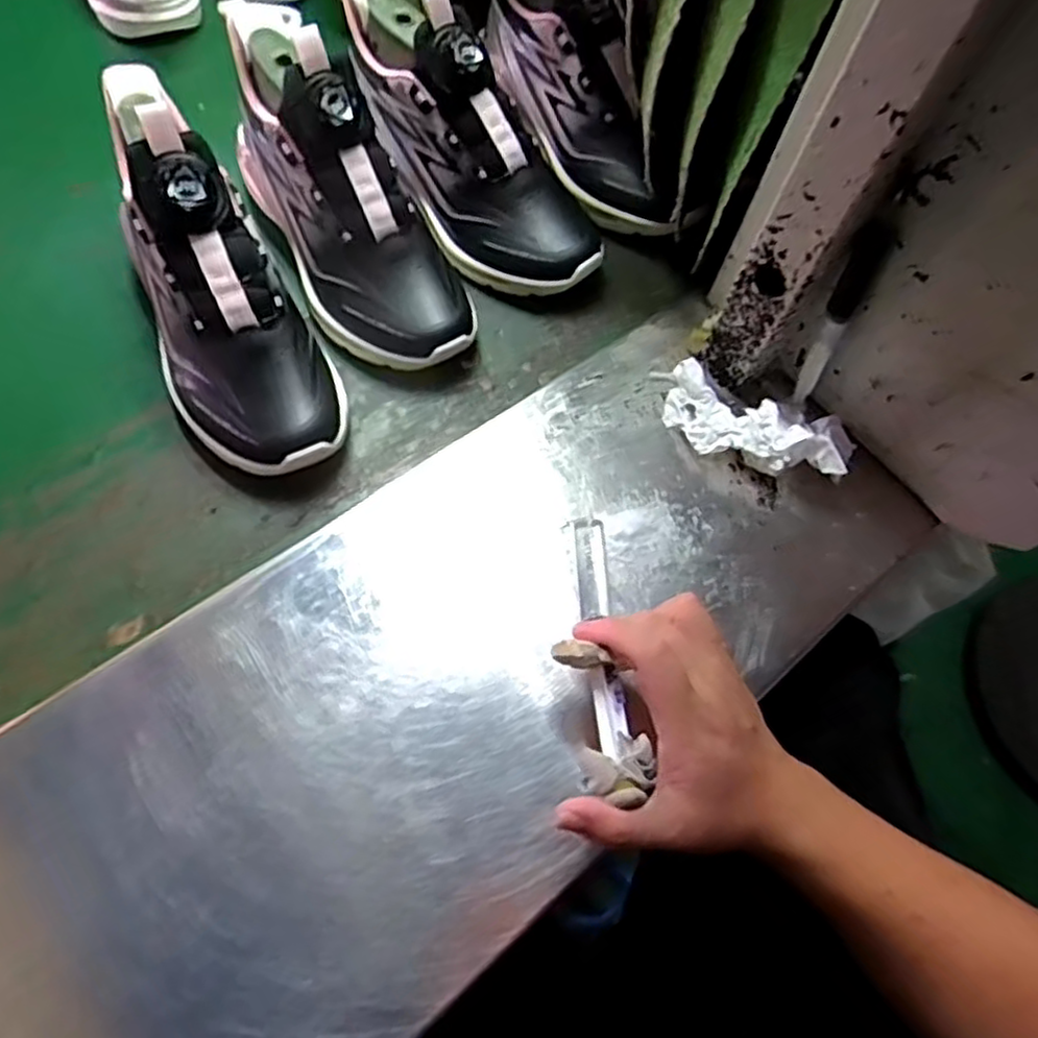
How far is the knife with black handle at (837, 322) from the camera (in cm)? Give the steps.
Edge pixels: (885, 219), (790, 401)
Real span ≈ 12.6 cm
Span in the image = √((885 - 790)² + (401 - 219)²) = 205 px
Focal length ≈ 750 px
Depth = focal length × real span / span in the image = 750 × 12.6 / 205 = 46.1 cm
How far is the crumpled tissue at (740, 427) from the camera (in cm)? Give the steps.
Edge pixels: (657, 377), (850, 459)
Real span ≈ 13.8 cm
Span in the image = √((850 - 657)² + (459 - 377)²) = 210 px
Depth = focal length × real span / span in the image = 750 × 13.8 / 210 = 49.3 cm
